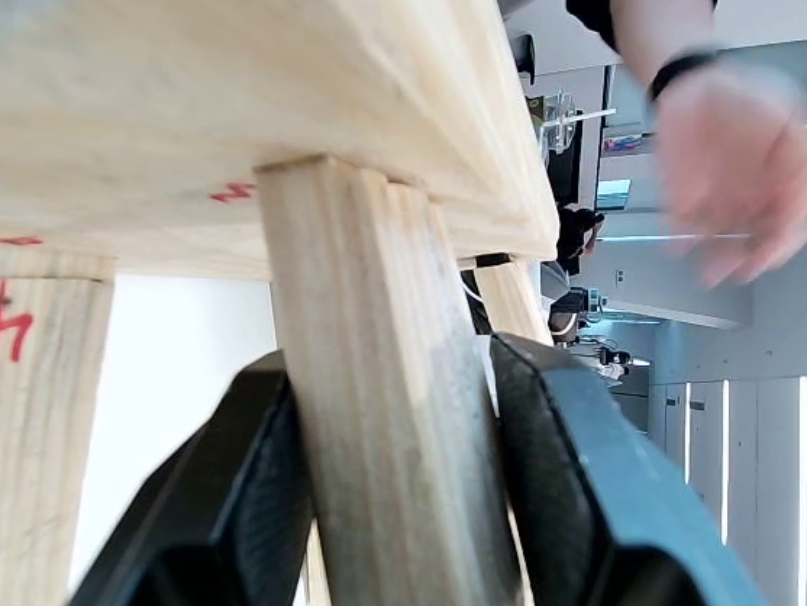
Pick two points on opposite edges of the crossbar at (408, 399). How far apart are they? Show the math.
Physical size ~ 3.1 cm
Edges: (302, 421), (484, 385)
Size in the image = sqrt((484 - 302)**2 + (421 - 385)**2) = 186 px
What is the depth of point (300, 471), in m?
0.071
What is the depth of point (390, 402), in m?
0.063
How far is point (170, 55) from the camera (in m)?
0.045
